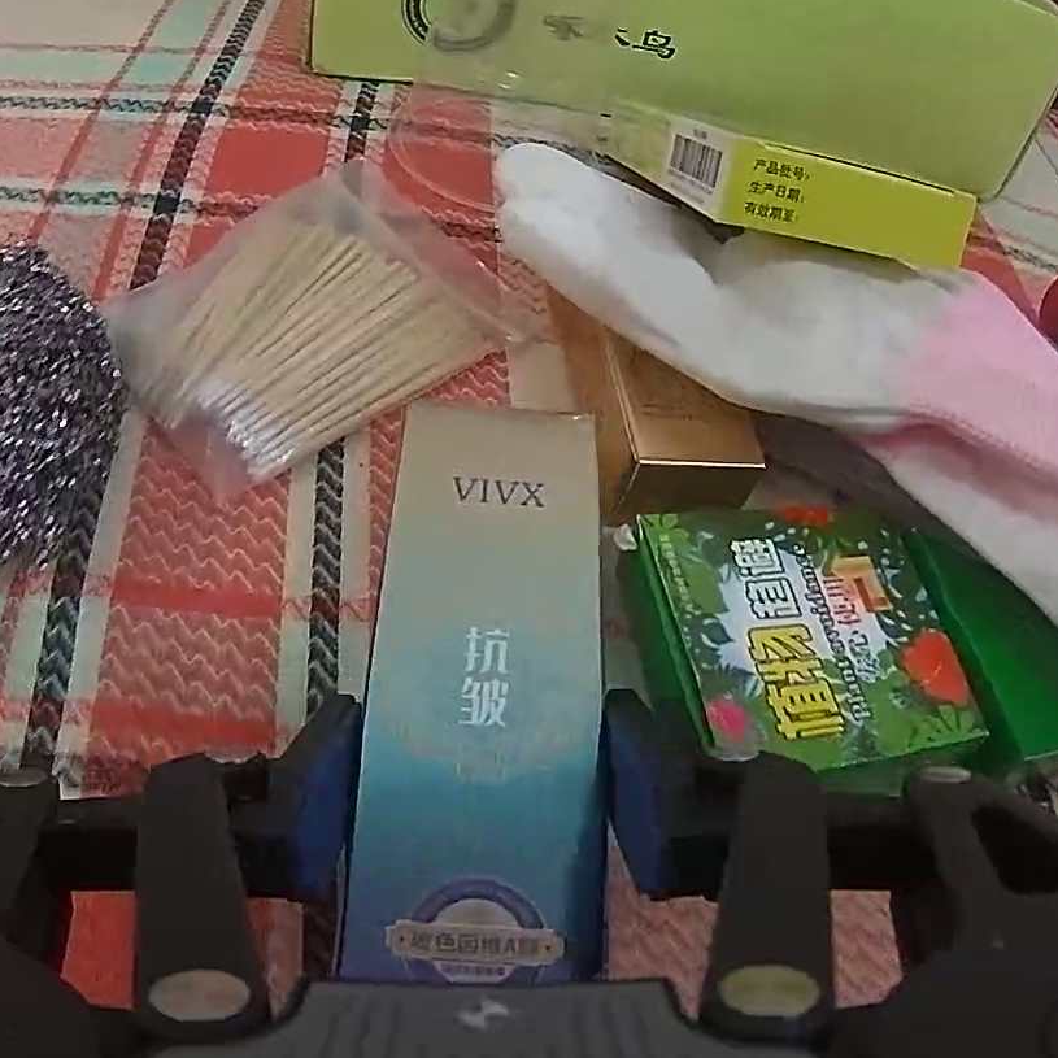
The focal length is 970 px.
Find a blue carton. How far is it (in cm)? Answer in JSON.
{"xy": [477, 834], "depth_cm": 12.2}
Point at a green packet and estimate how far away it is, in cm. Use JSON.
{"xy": [801, 640], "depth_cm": 17.6}
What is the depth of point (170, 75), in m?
0.292
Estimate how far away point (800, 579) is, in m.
0.185
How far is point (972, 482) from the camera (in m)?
0.186
